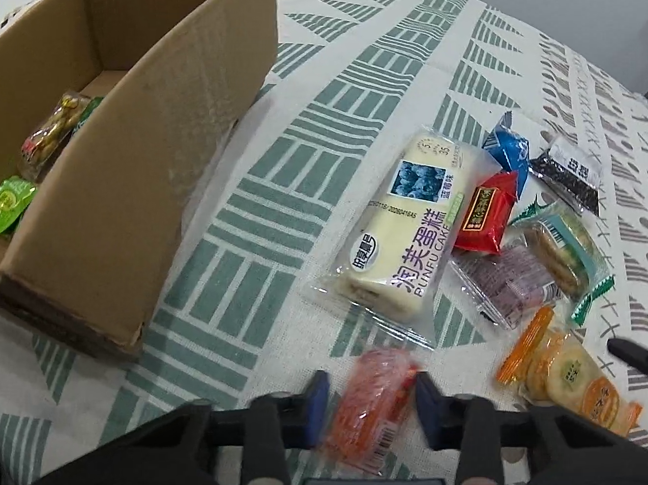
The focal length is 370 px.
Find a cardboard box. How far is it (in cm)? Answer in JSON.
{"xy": [146, 172], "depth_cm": 10.1}
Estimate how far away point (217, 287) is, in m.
0.16
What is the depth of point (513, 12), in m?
1.06
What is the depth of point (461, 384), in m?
0.17
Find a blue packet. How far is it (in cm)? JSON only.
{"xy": [507, 147], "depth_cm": 21.6}
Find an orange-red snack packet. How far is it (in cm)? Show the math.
Location: (371, 407)
Opposite edges: (341, 394), (403, 420)
Size in pixels = sqrt((403 - 341)**2 + (420 - 394)**2) = 67 px
Real size ~ 2.8 cm
Distance = focal length * real size / size in pixels = 370 * 2.8 / 67 = 15.5 cm
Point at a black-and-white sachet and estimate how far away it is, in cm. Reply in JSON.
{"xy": [568, 175], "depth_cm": 23.8}
